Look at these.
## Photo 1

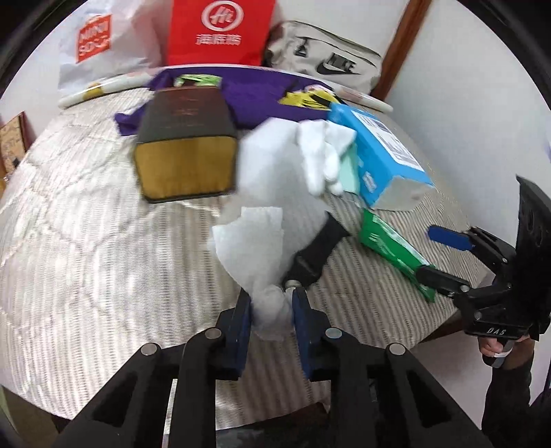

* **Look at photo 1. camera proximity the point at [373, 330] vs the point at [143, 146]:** The point at [143, 146].
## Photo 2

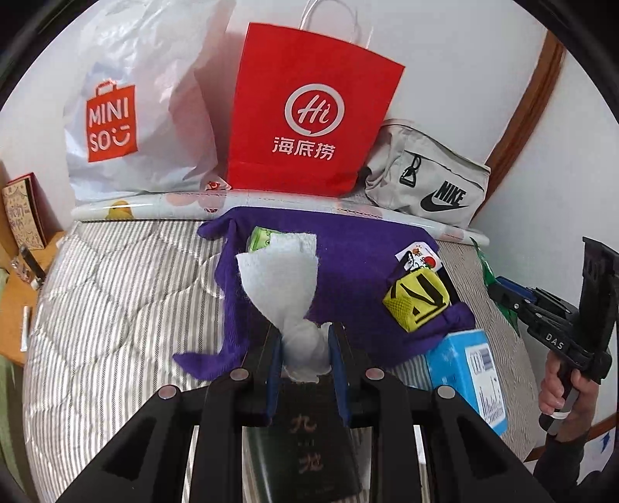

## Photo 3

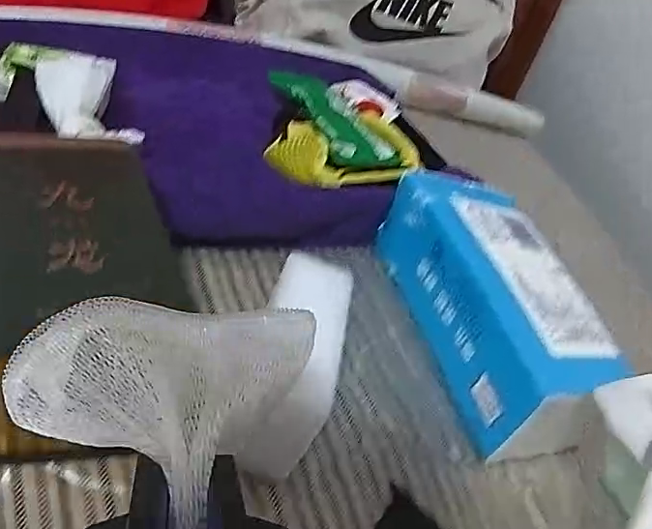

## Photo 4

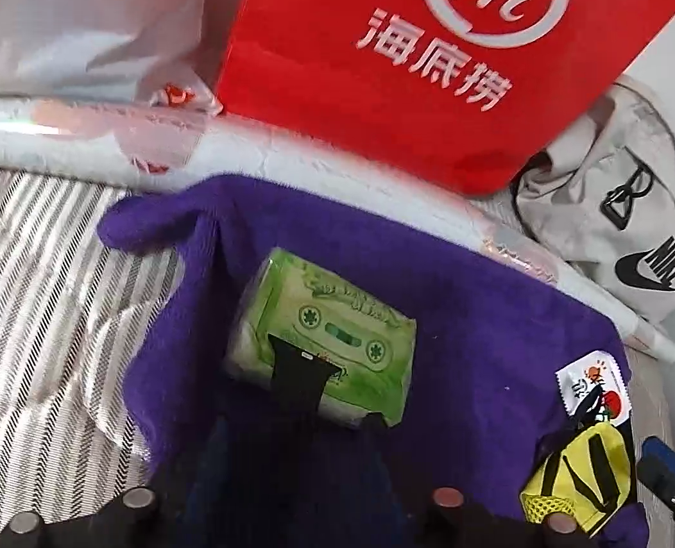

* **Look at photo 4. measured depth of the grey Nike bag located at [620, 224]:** 0.277 metres.
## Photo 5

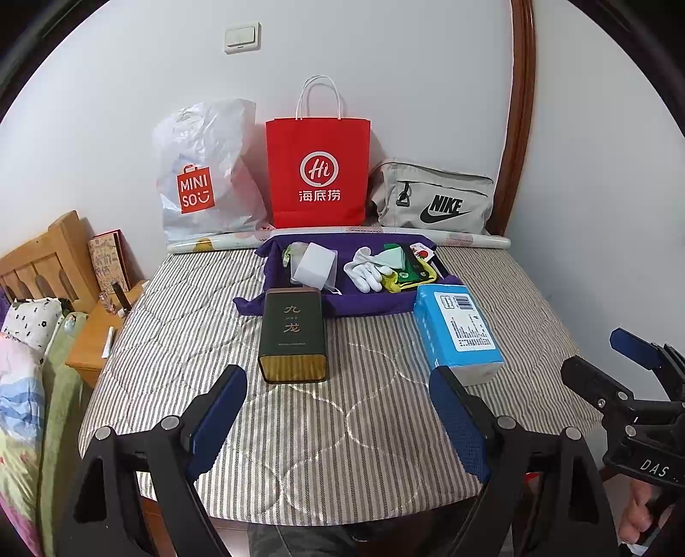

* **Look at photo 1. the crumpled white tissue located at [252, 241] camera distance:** 0.129 metres.
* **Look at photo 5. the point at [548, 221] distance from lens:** 0.559 metres.
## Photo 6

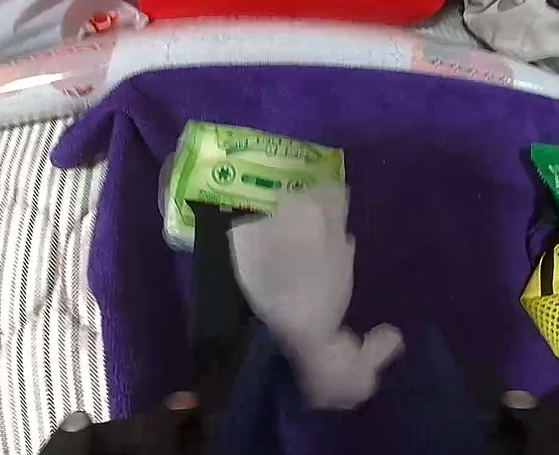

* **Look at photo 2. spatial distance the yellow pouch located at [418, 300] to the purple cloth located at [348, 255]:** 0.119 metres.
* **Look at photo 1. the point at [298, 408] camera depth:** 0.108 metres.
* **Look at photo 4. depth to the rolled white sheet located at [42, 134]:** 0.134 metres.
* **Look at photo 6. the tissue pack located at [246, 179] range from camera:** 0.154 metres.
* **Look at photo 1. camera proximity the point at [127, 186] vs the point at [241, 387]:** The point at [241, 387].
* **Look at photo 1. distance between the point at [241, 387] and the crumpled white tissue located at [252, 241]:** 0.095 metres.
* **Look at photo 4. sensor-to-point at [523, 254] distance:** 0.242 metres.
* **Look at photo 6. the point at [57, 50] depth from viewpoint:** 0.164 metres.
